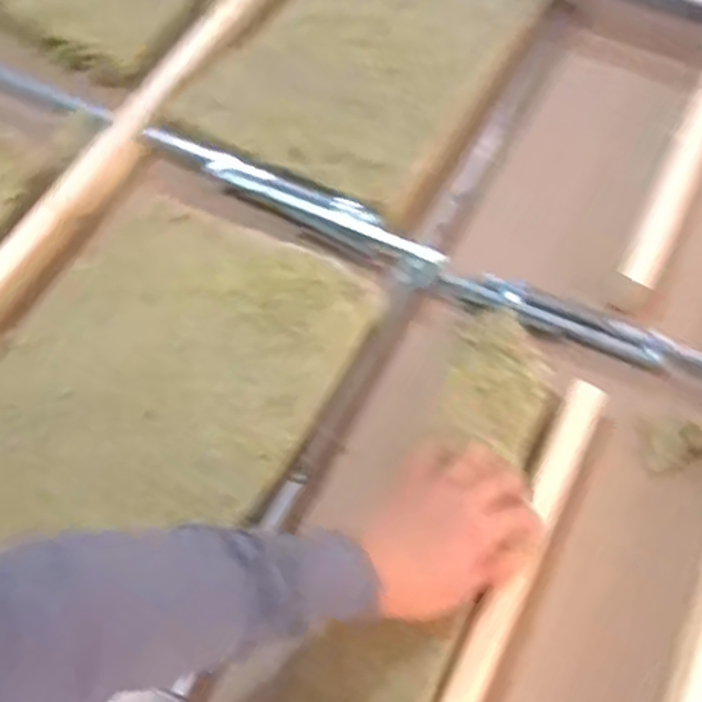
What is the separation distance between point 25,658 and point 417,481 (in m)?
0.319

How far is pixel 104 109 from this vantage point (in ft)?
3.014

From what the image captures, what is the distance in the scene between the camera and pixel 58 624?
0.369 metres

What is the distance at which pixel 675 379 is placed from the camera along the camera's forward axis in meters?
0.786

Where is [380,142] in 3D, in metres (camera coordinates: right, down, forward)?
(0.028, -0.210, 0.904)

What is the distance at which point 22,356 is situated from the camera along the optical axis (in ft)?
2.306

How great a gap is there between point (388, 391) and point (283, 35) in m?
0.411

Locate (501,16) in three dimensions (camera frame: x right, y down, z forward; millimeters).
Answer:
(170, -383, 1051)

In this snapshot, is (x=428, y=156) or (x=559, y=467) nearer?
(x=559, y=467)

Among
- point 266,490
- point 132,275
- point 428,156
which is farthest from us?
point 428,156

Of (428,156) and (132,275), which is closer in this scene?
(132,275)

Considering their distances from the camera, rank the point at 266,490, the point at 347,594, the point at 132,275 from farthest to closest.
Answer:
the point at 132,275
the point at 266,490
the point at 347,594

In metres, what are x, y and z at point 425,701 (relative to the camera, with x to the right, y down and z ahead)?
(0.053, 0.249, 0.583)

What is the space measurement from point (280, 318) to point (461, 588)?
291 mm

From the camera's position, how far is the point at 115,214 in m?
0.827

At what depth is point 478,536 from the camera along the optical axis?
24.03 inches

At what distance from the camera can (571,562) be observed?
70.2cm

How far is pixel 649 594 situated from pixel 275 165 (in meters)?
0.534

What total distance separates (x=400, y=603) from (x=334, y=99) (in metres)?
0.549

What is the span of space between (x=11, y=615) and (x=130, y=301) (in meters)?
0.431

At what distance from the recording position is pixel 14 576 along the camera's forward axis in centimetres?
35.4

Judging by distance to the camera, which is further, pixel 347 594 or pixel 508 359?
pixel 508 359

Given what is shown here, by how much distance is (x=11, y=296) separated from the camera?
30.29 inches
